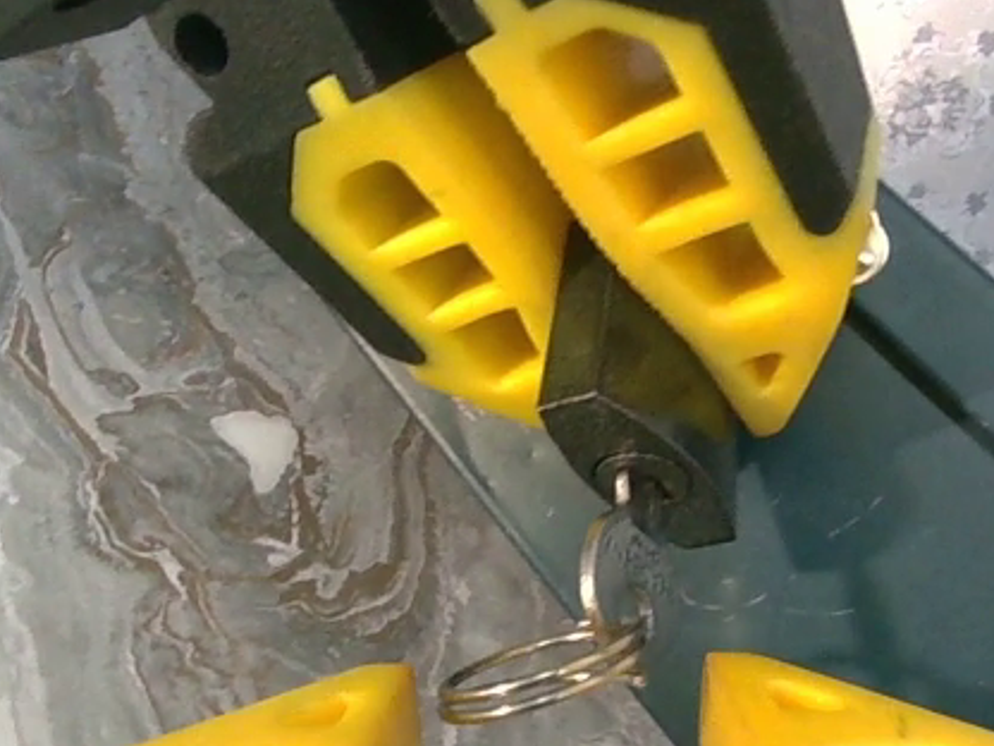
Question: Next target the padlock near column 641, row 448: what gripper-frame move gets the fingertips there? I need it in mm.
Answer: 8 mm to the right, 21 mm up, 15 mm forward

